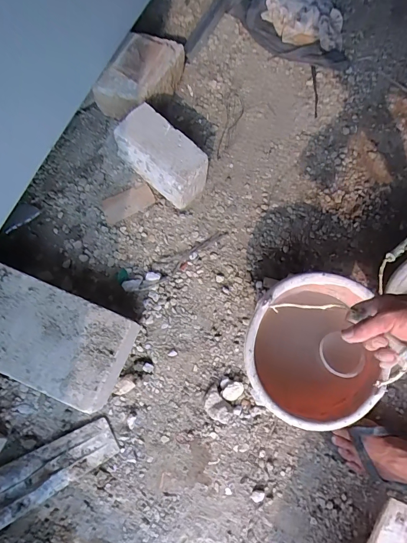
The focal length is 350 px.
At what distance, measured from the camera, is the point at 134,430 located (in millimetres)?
775

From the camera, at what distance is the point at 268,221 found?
90.0 cm

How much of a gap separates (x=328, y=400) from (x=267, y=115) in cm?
74.6

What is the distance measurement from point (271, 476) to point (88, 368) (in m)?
0.458

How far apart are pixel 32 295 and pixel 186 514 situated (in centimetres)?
56.4

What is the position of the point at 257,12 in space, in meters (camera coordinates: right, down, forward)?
(0.151, -0.726, 0.980)

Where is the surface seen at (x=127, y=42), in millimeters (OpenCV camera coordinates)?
(-187, -558, 854)

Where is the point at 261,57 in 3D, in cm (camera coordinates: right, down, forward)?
(16.4, -60.5, 99.0)

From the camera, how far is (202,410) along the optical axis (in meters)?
0.792

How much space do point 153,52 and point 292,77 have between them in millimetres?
398

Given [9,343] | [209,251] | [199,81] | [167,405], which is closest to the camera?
[9,343]

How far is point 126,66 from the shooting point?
850 mm

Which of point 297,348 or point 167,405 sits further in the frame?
point 167,405

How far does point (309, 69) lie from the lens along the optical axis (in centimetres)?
98.5

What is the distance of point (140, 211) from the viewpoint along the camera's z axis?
89.2cm

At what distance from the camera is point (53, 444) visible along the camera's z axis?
75.5 cm

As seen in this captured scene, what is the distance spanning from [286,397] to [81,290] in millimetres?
523

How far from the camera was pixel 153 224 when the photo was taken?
887 millimetres

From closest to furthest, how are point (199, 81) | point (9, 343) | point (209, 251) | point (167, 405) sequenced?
point (9, 343) → point (167, 405) → point (209, 251) → point (199, 81)

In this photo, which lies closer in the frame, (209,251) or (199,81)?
(209,251)

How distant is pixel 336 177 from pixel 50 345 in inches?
31.80

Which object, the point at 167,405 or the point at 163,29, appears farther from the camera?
the point at 163,29

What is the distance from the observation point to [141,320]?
828 millimetres
